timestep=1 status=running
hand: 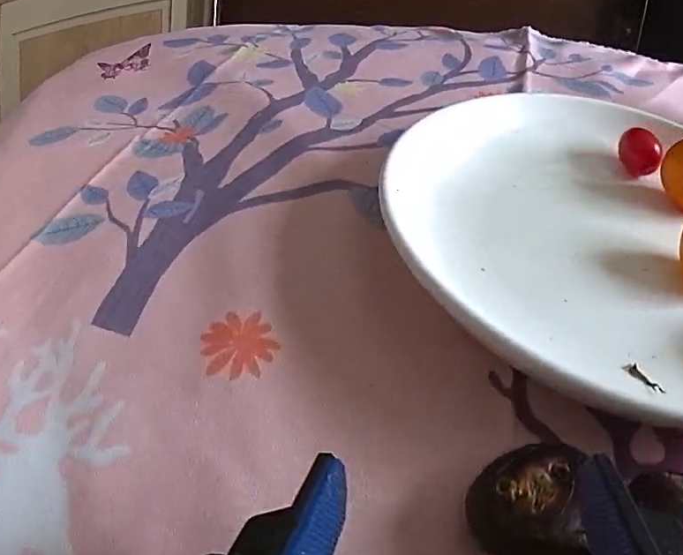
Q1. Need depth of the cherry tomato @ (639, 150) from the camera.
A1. 27.8 cm

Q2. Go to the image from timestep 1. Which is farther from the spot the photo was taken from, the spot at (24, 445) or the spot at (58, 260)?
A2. The spot at (58, 260)

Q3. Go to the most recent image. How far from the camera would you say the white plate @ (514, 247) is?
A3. 24.2 cm

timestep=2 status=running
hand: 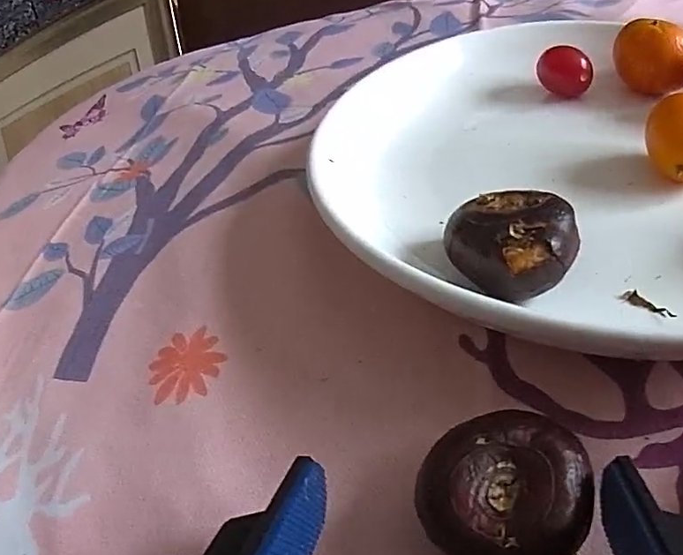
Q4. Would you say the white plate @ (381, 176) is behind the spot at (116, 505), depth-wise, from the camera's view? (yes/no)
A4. Yes

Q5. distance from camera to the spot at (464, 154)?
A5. 23.4 cm

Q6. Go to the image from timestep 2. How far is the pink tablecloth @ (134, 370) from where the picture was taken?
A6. 19.5 cm

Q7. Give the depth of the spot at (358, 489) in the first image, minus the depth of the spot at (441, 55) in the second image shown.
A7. -11.4 cm

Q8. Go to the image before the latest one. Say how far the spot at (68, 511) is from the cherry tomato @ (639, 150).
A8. 33.1 cm

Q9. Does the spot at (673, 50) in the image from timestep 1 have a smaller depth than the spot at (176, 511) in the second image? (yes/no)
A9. No

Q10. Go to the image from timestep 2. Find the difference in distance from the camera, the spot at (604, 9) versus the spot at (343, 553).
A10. 26.2 cm

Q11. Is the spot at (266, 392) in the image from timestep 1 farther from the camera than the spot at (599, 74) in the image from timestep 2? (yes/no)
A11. No

